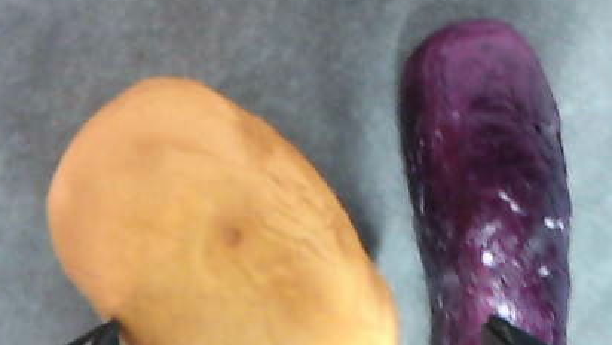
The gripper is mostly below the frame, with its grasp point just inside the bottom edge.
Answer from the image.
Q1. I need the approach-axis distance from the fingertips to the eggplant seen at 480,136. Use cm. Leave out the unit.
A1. 4.9

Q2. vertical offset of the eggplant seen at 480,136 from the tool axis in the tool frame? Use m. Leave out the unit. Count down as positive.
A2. -0.029

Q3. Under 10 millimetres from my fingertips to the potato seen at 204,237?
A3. Nope.

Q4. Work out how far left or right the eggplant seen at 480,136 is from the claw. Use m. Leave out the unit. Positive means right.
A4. +0.045

